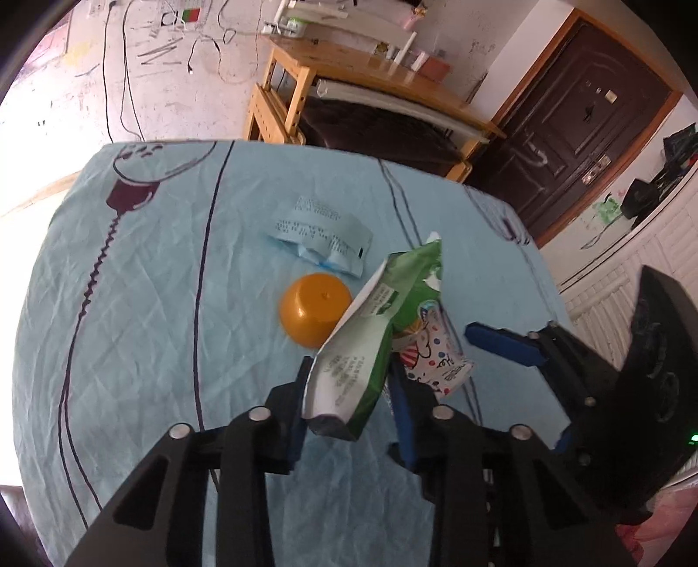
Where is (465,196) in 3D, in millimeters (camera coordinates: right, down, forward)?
(153, -135, 316)

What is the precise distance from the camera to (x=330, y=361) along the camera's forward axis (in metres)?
0.101

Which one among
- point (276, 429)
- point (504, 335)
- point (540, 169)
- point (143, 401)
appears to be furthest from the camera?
point (540, 169)

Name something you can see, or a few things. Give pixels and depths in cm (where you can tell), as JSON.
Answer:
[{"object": "wooden desk", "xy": [371, 83], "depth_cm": 65.9}, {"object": "light blue cloth", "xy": [131, 284], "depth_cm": 11.9}, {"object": "orange cap", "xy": [315, 309], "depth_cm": 13.4}, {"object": "dark door", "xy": [580, 131]}, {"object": "light blue wrapper", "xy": [321, 233], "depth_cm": 17.5}]

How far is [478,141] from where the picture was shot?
1.113 metres

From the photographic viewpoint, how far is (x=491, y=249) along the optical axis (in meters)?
0.279

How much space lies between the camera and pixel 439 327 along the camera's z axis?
16.6cm

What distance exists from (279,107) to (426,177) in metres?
0.889

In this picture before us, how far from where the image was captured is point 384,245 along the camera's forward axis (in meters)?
0.208

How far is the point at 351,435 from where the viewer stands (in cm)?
8.5

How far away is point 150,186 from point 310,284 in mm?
155

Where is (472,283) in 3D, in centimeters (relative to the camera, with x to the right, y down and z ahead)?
(11.4, -1.3, 23.1)

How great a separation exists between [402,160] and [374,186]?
3.165 feet

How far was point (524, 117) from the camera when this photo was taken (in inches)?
49.27

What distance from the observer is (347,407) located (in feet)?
0.276

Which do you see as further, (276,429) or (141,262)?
(141,262)

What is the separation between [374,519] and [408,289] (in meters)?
0.130
